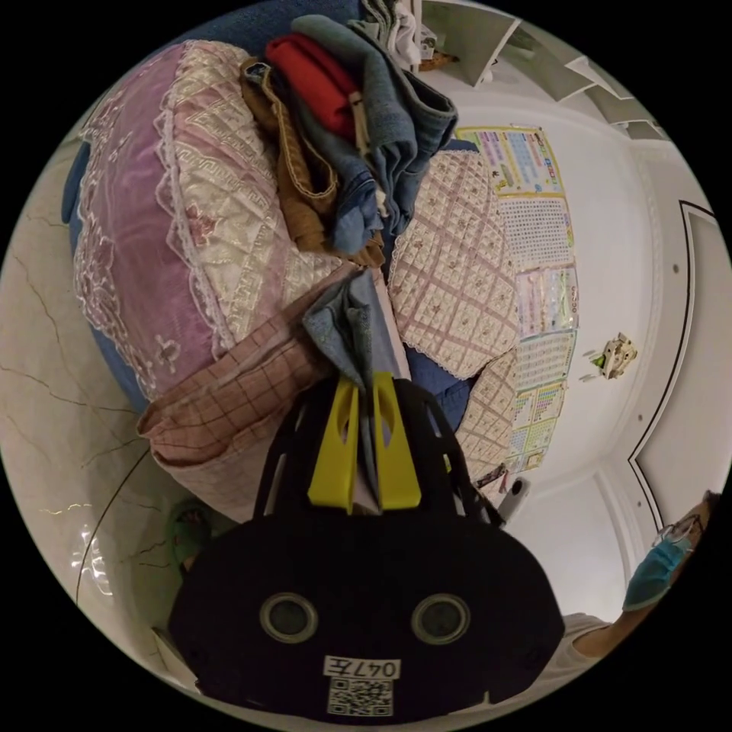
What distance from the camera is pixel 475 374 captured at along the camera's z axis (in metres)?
1.252

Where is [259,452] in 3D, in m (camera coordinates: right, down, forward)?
(-0.107, 0.078, 0.186)

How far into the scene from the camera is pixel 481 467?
164.7cm

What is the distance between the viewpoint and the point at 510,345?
1188 mm

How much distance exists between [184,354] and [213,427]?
71mm

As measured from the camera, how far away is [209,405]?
16.0 cm

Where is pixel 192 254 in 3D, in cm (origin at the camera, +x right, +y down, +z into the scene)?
(-14.3, -9.6, 12.2)

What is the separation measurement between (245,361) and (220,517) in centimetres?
93.4

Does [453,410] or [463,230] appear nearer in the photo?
[463,230]

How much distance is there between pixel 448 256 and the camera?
0.812 metres

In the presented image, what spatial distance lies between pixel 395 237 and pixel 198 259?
2.496 ft

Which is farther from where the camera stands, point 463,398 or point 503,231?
point 463,398

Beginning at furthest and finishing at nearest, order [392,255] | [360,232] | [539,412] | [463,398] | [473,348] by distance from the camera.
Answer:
[539,412], [463,398], [473,348], [392,255], [360,232]

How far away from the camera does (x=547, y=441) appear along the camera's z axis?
7.409 feet

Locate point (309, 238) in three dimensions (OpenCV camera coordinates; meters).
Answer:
(-0.073, -0.163, 0.227)

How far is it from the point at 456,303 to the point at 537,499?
13.105 feet

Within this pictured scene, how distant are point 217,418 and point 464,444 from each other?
155.0 cm

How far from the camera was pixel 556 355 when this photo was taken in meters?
1.620

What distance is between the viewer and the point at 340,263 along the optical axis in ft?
1.215

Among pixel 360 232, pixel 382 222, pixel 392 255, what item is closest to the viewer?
pixel 360 232

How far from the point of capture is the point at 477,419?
4.383 feet

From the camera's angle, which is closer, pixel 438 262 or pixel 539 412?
pixel 438 262

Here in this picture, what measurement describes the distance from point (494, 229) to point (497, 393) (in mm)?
1004
